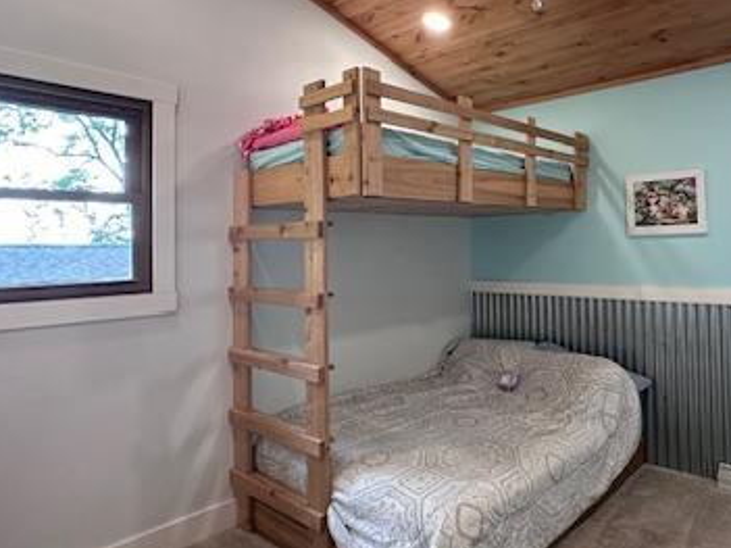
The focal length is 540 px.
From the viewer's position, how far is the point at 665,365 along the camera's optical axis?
313 centimetres

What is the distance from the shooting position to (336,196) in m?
2.35

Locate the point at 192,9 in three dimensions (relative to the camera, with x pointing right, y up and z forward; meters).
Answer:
(-0.84, 1.34, 2.78)

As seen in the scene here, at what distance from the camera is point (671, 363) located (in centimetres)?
310

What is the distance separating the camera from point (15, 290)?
96.7 inches

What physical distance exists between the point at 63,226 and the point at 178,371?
2.71 ft

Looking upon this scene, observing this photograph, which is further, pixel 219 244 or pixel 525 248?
pixel 525 248

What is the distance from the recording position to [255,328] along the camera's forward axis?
3.05 m

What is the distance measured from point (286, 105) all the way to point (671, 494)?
3.10 metres

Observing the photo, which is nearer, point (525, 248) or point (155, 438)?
point (155, 438)

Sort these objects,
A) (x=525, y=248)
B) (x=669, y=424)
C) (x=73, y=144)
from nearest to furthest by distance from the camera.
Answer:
1. (x=73, y=144)
2. (x=669, y=424)
3. (x=525, y=248)

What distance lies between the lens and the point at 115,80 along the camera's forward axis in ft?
8.41

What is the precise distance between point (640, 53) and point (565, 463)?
2370mm

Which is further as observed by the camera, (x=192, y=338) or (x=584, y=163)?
(x=584, y=163)

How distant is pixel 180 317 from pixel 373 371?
134cm

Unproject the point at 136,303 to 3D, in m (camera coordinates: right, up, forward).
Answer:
(-0.99, -0.11, 2.66)

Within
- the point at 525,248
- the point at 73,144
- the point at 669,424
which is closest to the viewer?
the point at 73,144

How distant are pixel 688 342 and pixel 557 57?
1953 mm

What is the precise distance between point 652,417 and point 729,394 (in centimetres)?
50

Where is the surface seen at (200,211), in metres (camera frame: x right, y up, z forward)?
(-0.79, 0.33, 2.86)

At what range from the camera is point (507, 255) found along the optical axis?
4019 mm

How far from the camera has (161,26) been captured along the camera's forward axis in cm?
270

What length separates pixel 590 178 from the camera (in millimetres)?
3437
